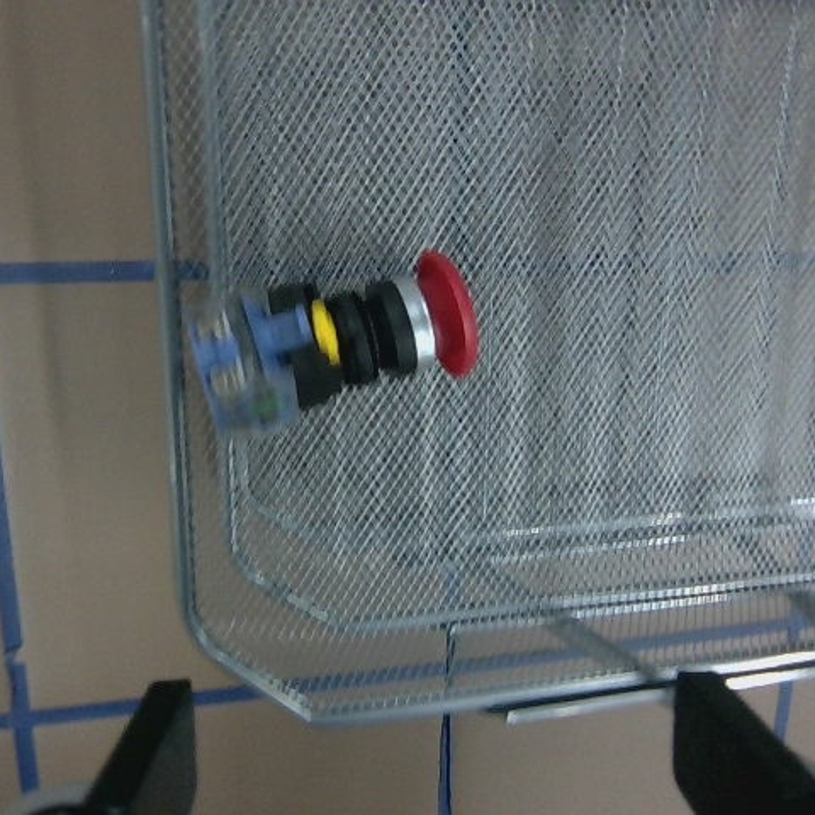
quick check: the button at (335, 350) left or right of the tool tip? left
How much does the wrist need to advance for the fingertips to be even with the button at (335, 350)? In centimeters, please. 18.6 cm
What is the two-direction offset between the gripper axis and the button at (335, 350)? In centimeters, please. left 2.7 cm, up 6.2 cm
